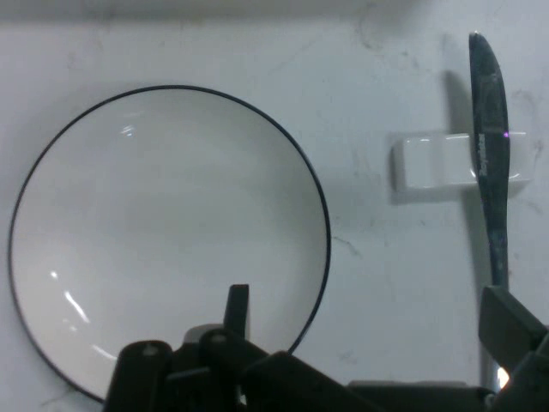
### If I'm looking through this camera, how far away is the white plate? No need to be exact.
Roughly 31cm.

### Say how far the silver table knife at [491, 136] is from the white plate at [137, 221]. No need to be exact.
Roughly 21cm.

